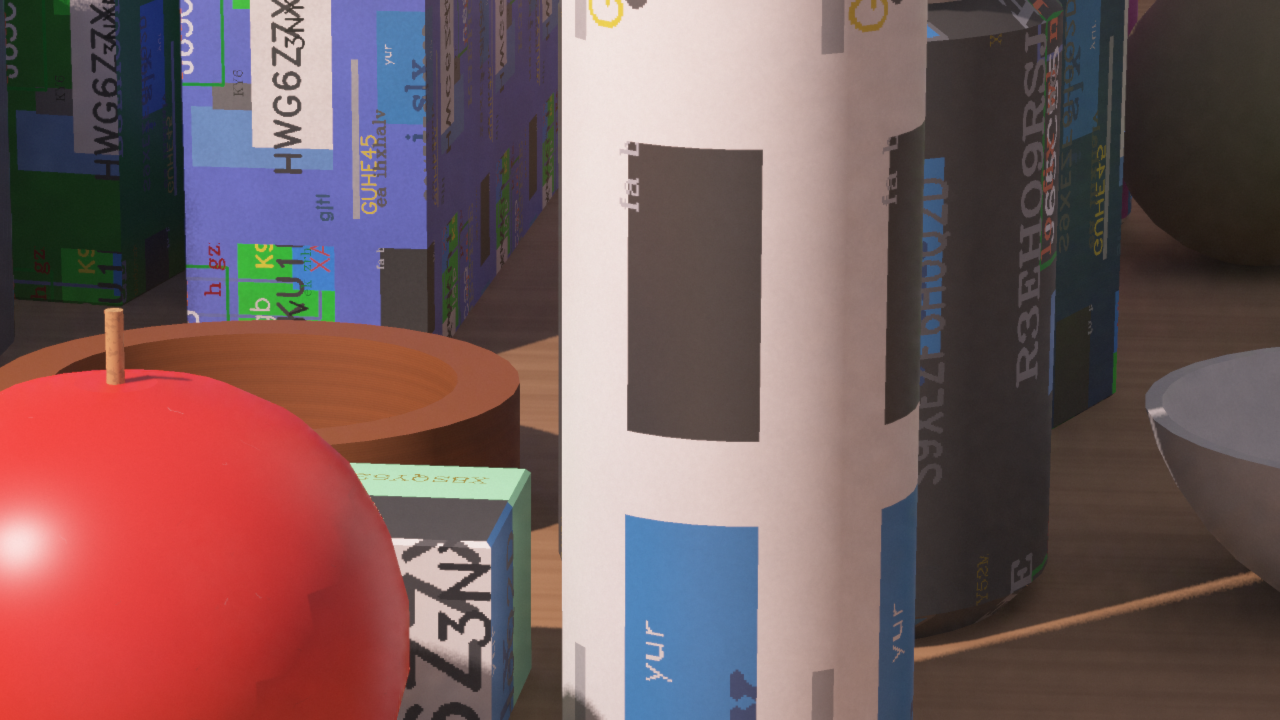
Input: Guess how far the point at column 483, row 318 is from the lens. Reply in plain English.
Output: The estimated depth of the point at column 483, row 318 from the camera is 92.6 cm.
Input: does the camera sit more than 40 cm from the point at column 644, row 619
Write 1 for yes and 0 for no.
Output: 1
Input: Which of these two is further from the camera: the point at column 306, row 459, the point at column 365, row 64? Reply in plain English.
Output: Between the point at column 365, row 64 and the point at column 306, row 459, the one that lies farther from the camera is the point at column 365, row 64.
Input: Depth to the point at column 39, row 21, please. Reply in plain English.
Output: The depth of the point at column 39, row 21 is 92.4 cm.
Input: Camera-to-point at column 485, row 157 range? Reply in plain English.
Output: The image puts the point at column 485, row 157 at a depth of 94.4 cm.
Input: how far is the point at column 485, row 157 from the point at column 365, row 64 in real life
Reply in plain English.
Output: The point at column 365, row 64 and the point at column 485, row 157 sit about 8.7 cm from each other.
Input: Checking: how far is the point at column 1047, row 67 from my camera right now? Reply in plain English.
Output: From the lens, the point at column 1047, row 67 is about 68.9 cm away.
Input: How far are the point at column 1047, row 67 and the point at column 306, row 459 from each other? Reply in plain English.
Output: The actual distance between the point at column 1047, row 67 and the point at column 306, row 459 is close to 18.1 cm.
